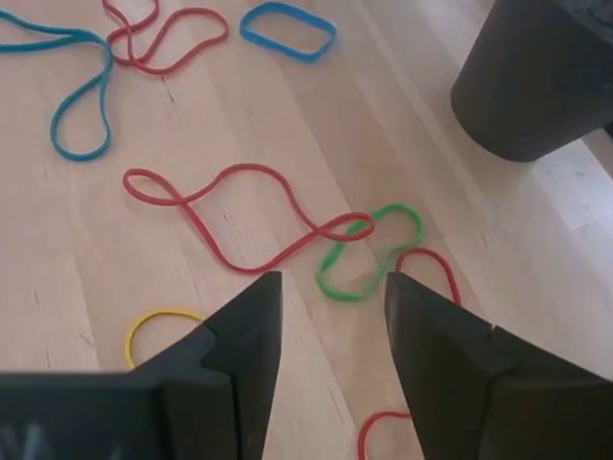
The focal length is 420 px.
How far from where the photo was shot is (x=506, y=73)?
0.242 meters

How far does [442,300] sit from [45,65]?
242mm

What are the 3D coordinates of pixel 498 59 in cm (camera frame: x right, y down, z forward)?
(11.2, -9.9, 24.3)

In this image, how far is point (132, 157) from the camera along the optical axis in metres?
0.211

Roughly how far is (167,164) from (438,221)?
15.7 centimetres

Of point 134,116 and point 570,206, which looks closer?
point 134,116

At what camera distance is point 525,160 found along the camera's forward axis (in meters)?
0.289

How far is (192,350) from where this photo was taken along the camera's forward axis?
2.54 inches

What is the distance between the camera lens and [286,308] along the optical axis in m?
0.199

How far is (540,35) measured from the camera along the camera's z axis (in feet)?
0.696

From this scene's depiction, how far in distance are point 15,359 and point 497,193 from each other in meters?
0.273

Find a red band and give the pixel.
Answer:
[238, 219]

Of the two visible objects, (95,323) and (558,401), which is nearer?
(558,401)

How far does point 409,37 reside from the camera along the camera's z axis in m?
0.319

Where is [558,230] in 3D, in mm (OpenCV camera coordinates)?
(162, 0, 270)

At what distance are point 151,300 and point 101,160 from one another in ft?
0.258

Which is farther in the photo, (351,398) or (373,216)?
(373,216)

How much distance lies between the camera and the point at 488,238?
252 millimetres

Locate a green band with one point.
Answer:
(365, 249)
